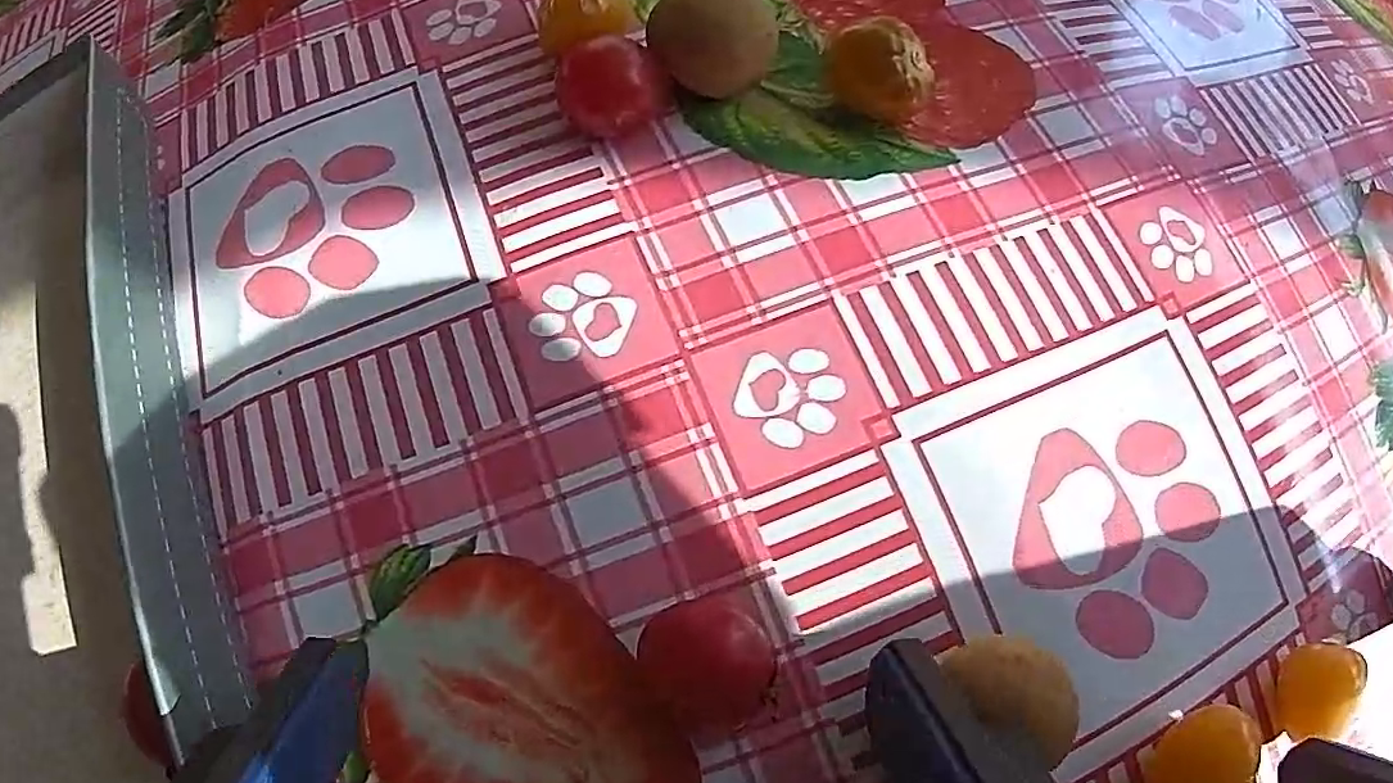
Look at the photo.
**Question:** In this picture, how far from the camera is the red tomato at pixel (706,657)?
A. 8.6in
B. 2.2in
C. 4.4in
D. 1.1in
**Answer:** C

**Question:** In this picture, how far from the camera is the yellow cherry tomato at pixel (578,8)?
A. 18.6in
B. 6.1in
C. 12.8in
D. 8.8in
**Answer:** B

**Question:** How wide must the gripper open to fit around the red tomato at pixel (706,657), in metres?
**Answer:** 0.019m

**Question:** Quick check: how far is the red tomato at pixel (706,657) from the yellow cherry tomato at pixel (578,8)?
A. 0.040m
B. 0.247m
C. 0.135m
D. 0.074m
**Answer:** C

